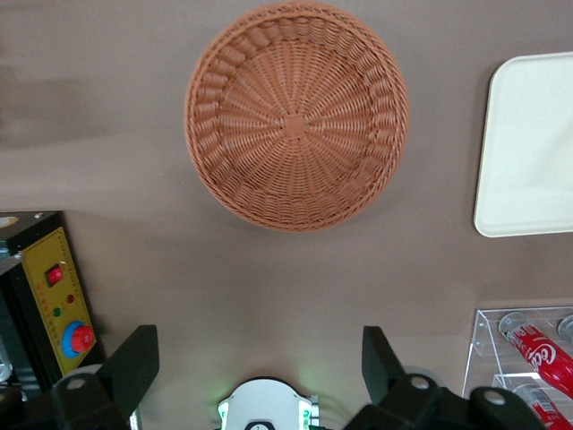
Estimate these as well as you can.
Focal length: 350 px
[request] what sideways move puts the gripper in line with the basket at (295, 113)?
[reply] right: 0.024 metres
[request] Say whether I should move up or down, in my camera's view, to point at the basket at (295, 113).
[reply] up
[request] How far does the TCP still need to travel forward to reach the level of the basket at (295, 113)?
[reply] approximately 0.352 metres
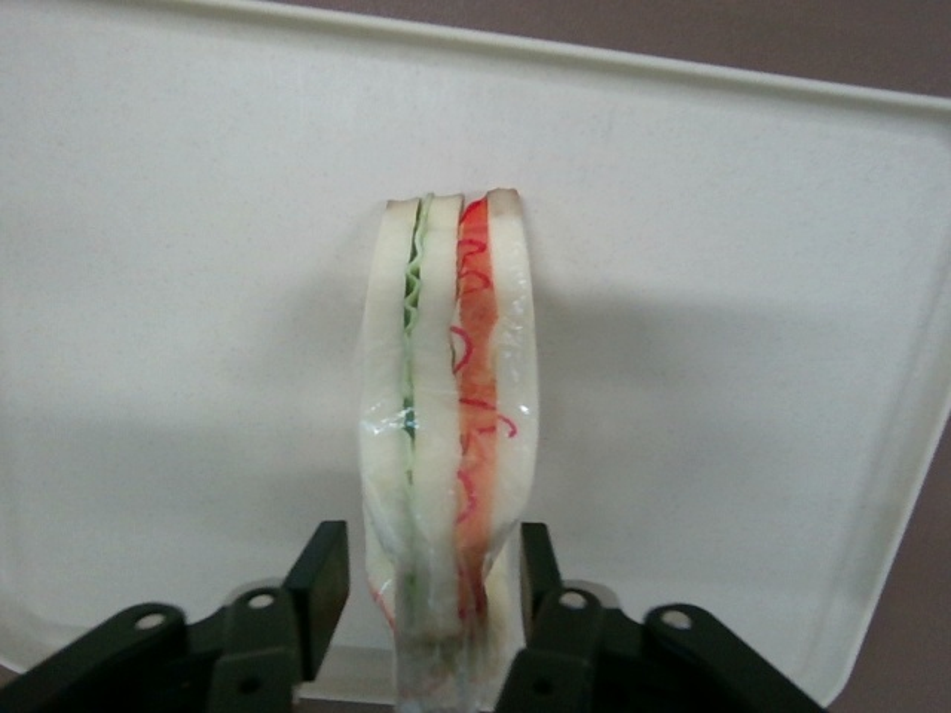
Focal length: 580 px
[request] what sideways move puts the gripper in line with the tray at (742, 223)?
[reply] right: 0.106 metres
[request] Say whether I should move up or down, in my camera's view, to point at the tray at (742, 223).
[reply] up
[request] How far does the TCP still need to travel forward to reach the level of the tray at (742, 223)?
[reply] approximately 0.057 metres
